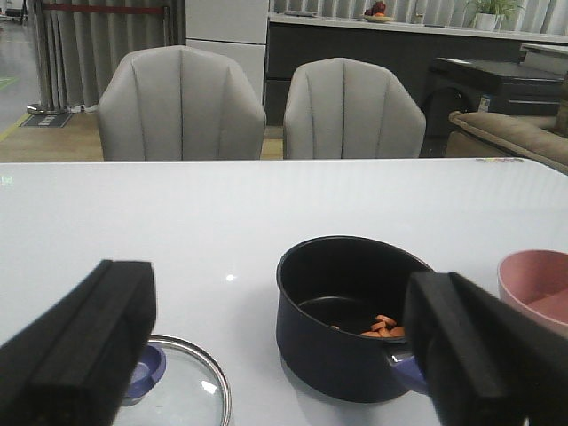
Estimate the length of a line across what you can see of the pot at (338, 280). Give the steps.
Physical size ≈ 17.2 cm
Opposite edges: (329, 395), (360, 238)
Apparent size = √((360 - 329)² + (395 - 238)²) = 160 px
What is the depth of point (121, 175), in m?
0.84
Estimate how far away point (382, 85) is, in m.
1.43
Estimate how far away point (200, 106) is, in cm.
133.9
